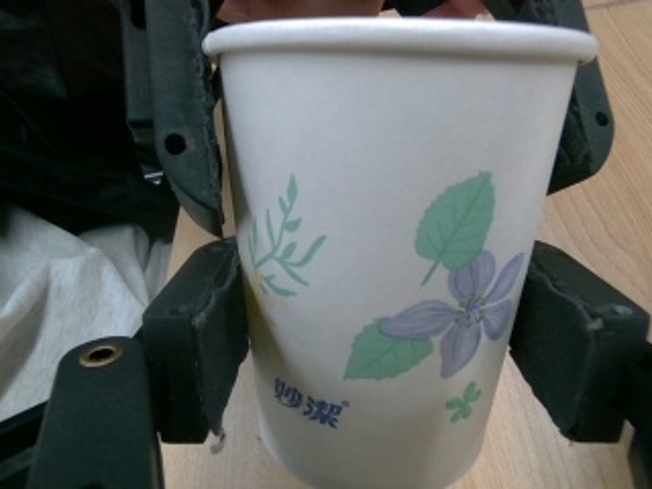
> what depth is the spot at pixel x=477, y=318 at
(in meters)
0.071 m
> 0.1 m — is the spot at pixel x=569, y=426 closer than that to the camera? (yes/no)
yes
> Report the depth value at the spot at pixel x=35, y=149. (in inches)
10.9 in
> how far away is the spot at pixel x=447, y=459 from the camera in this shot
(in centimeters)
8.4 cm
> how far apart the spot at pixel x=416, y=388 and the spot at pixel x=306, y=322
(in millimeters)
22 mm
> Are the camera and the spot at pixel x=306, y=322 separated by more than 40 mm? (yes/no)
yes
